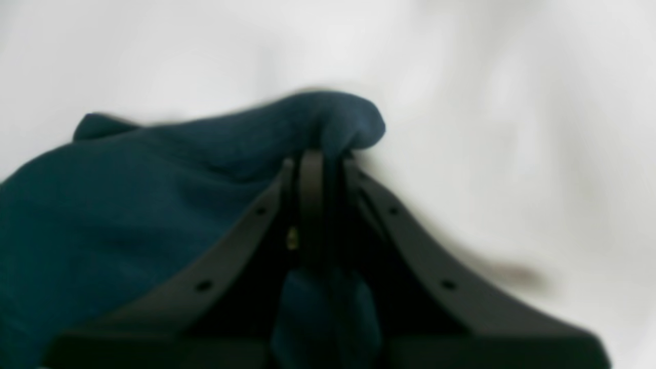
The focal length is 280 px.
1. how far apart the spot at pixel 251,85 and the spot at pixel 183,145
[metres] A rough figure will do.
about 0.05 m
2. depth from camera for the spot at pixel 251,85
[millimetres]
about 157 mm
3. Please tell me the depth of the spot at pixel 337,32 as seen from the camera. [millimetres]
about 147 mm
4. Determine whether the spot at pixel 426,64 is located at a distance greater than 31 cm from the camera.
no
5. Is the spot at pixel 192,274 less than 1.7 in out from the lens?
no
